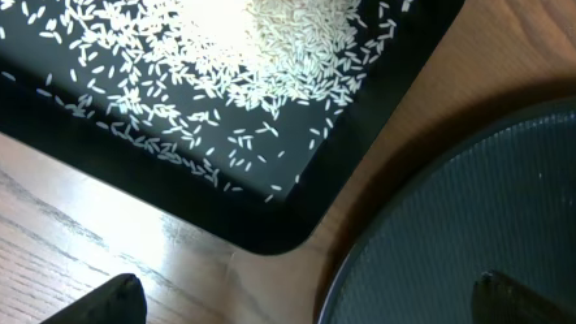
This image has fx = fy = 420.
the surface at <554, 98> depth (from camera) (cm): 26.8
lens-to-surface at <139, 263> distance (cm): 26.8
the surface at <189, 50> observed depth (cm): 23.0
